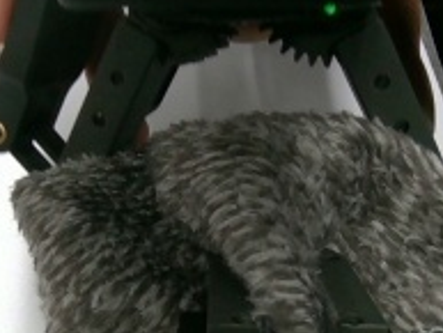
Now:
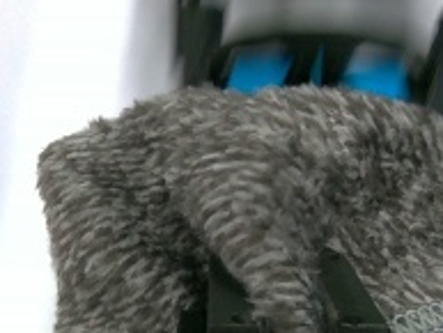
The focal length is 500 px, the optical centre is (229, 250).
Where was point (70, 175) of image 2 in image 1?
moved
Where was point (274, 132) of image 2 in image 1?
moved
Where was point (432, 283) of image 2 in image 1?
moved
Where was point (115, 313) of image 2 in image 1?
moved
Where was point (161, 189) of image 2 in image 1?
moved
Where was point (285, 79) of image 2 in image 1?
hidden
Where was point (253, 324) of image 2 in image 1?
on the gripper
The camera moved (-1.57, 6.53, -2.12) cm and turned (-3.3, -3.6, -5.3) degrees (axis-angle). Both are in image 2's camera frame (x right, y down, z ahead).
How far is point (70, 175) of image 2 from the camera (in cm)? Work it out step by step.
Same point in image 1: it moved, so can't triangulate
Depth ~ 9.8 cm
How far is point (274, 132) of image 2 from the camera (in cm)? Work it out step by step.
Same point in image 1: it moved, so can't triangulate
Depth ~ 9.0 cm
